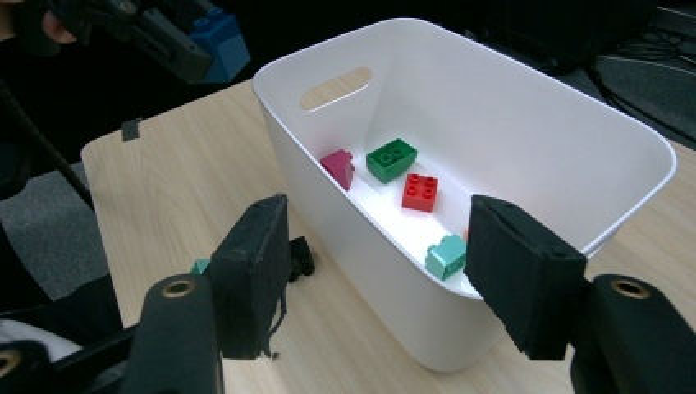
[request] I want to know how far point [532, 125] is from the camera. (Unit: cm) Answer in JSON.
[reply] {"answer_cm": 28.7}
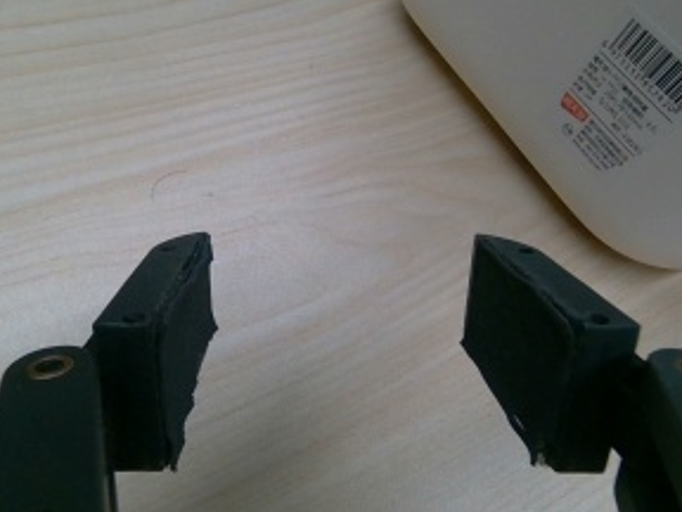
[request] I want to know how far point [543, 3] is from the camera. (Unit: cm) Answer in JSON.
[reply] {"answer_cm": 14.9}
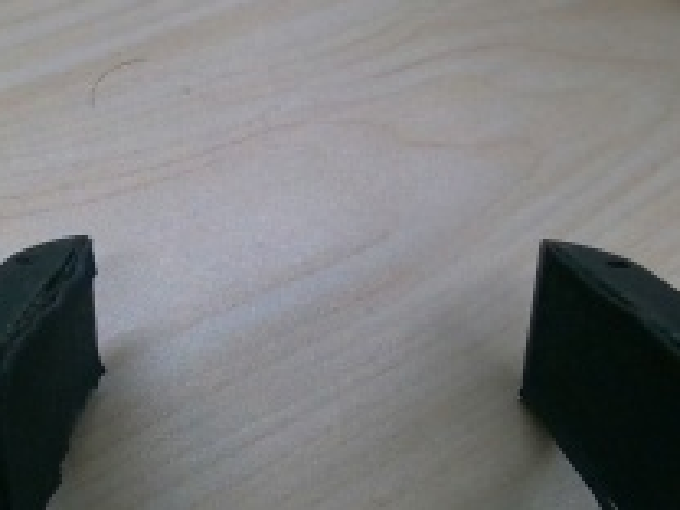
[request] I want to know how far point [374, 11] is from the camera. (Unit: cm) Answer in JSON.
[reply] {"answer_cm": 14.7}
